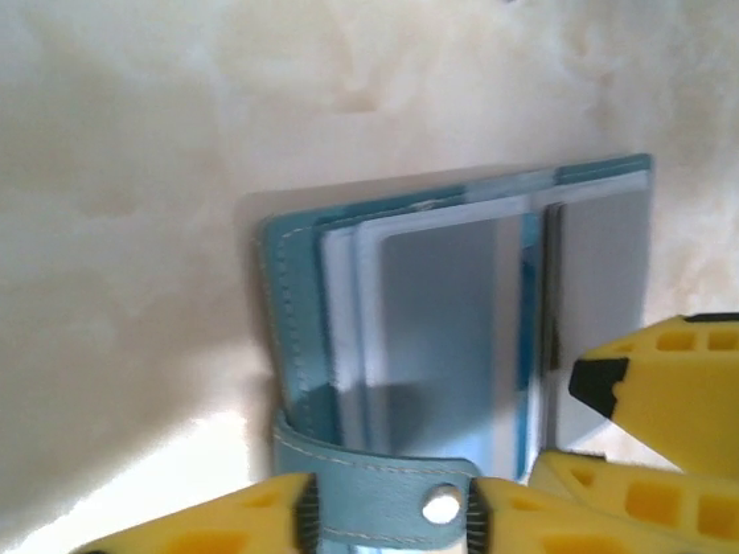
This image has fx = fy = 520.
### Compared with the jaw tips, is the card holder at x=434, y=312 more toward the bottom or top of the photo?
top

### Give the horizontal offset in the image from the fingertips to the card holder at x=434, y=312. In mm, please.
10 millimeters to the right

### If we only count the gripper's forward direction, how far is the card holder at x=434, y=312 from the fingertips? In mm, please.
46 millimeters

